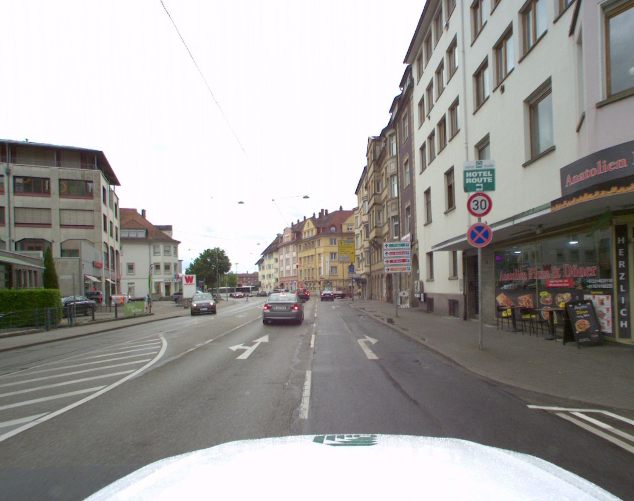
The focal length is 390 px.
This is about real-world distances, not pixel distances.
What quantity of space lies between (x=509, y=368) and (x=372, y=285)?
40.4 metres

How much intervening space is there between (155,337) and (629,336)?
43.9 feet

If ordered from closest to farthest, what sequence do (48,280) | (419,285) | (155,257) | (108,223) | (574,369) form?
1. (574,369)
2. (419,285)
3. (48,280)
4. (108,223)
5. (155,257)

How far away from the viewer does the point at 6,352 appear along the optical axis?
1205 centimetres

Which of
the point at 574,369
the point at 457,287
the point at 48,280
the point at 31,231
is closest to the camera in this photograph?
the point at 574,369

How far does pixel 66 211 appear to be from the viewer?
41559 mm

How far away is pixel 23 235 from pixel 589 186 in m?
47.0

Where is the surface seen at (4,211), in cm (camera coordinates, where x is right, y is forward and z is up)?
(-2979, 3979, 344)

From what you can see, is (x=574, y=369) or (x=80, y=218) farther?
(x=80, y=218)

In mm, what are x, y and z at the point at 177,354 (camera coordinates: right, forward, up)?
(-3265, 9226, -2456)

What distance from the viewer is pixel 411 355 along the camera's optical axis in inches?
363

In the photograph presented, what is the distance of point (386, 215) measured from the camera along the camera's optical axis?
1445 inches

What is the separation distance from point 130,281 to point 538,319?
242 ft

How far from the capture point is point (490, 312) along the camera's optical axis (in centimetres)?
1407

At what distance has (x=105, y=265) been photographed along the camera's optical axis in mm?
45594

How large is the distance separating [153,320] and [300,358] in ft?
59.4

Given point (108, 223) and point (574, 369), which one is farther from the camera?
point (108, 223)

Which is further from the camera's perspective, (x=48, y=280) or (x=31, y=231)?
(x=31, y=231)

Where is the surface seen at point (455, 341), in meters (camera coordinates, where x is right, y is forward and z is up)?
(3.90, 10.51, -2.52)

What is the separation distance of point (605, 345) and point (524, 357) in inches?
74.4

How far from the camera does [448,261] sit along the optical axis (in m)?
19.0

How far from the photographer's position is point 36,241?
41.1 m

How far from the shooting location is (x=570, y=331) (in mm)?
8701
